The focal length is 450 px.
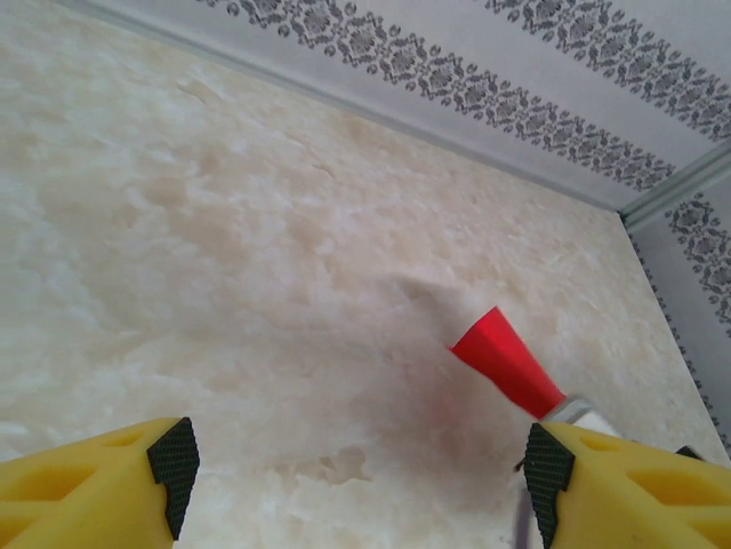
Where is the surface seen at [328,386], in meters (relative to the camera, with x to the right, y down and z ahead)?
(-0.025, 0.091, 0.380)

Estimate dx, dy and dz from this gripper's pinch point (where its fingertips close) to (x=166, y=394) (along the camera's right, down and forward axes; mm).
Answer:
(-137, 48, 223)

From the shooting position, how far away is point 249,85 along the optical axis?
516mm

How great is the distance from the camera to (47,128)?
371 millimetres

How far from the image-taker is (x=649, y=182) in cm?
81.5

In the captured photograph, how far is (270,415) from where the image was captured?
1.128 feet

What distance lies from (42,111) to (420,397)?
1.359 ft

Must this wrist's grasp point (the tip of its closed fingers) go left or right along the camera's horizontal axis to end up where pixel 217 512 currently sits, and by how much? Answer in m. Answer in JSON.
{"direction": "left", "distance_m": 0.094}

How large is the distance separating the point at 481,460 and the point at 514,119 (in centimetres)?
49.1

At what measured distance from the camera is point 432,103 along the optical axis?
24.72 inches

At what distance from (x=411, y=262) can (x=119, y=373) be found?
12.05 inches

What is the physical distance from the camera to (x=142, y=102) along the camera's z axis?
1.413ft

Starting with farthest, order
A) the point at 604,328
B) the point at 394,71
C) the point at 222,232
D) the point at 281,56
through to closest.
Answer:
the point at 604,328, the point at 394,71, the point at 281,56, the point at 222,232

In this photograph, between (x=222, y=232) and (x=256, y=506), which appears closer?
(x=256, y=506)

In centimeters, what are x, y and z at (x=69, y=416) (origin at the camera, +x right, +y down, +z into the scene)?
(-18.4, 8.8, 28.3)

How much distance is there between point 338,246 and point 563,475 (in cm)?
39.1

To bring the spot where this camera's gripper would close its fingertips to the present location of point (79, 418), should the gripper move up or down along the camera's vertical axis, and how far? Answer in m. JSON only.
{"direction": "down", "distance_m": 0.055}

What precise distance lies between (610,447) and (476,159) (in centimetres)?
66.2

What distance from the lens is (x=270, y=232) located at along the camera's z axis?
1.403 feet

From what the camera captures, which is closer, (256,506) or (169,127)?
(256,506)

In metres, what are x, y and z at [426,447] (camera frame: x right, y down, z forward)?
(0.060, 0.149, 0.395)

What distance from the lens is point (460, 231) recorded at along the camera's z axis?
0.569 meters

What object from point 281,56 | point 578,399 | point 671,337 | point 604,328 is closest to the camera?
point 578,399

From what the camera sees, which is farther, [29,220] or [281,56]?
[281,56]

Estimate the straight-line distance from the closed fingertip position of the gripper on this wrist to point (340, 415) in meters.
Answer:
0.290

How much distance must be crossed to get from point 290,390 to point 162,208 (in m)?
0.190

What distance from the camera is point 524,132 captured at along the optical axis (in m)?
0.687
